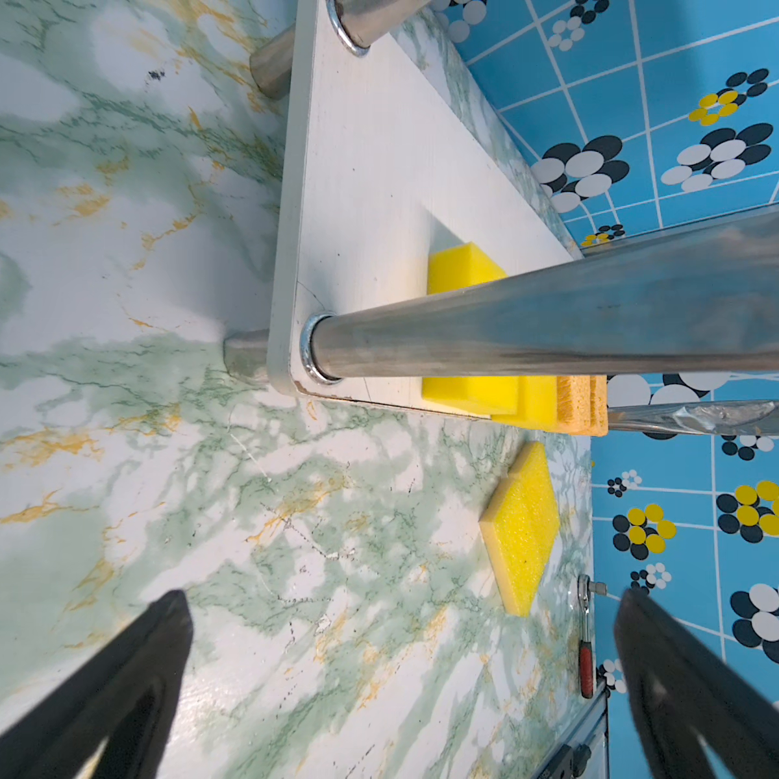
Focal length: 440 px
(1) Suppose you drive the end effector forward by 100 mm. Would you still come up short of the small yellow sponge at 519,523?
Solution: yep
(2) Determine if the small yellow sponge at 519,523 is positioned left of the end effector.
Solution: nope
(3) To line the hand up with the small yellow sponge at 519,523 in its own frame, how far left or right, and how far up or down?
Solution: right 129 mm and down 263 mm
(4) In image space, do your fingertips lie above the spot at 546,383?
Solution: nope
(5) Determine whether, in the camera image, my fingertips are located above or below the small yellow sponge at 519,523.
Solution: below
